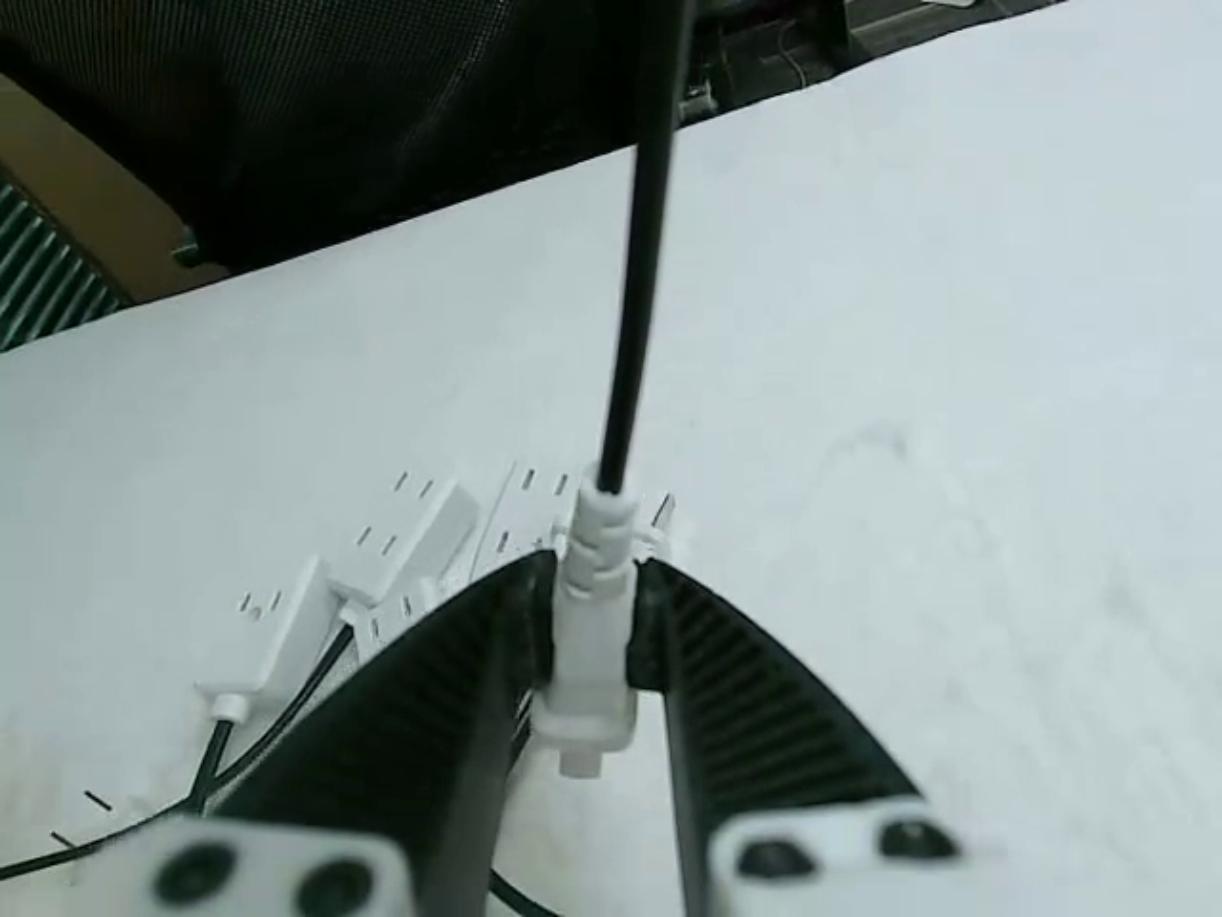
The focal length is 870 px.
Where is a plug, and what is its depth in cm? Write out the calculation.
Pixel: (417, 526)
Endpoints: (356, 600), (455, 482)
Apparent span = sqrt((455 - 356)^2 + (600 - 482)^2) = 154 px
Actual span ≈ 4.9 cm
Distance = focal length * actual span / apparent span = 870 * 4.9 / 154 = 27.7 cm
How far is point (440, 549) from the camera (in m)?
0.287
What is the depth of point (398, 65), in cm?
52.0
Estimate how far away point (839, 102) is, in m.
0.389
